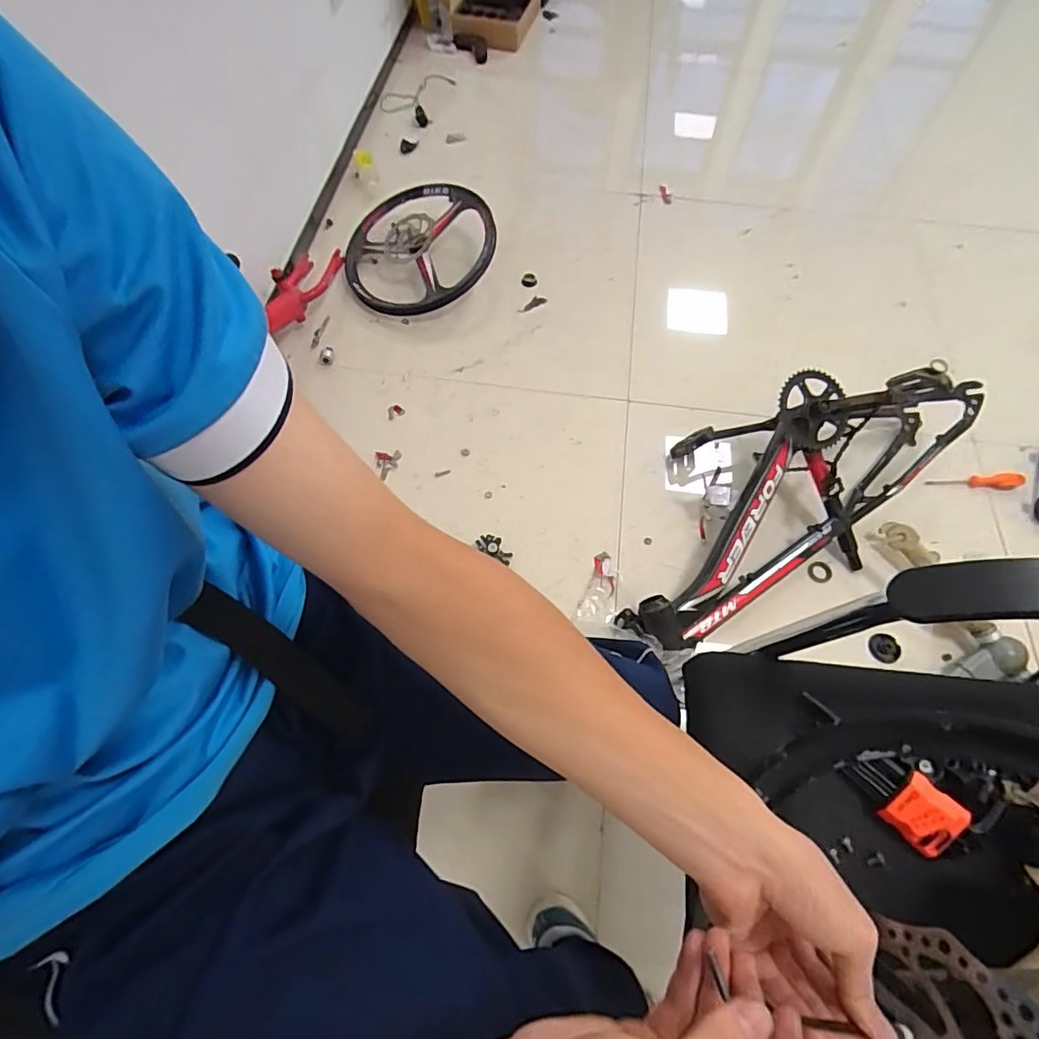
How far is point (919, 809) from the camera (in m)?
0.465
